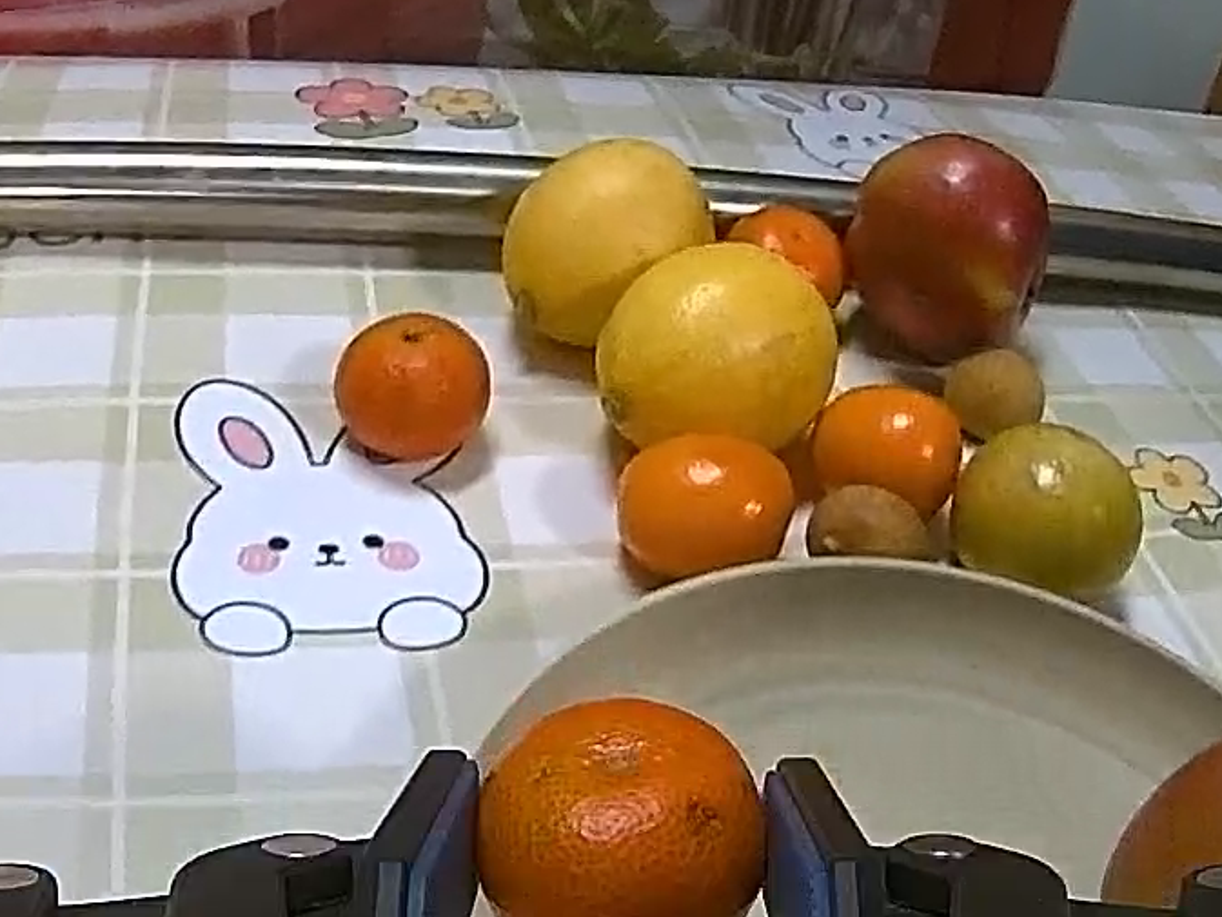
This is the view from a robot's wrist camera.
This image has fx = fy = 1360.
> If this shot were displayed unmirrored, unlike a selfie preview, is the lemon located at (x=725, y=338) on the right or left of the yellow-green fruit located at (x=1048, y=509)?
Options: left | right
left
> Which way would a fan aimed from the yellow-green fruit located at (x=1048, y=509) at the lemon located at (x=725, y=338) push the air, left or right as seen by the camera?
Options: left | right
left
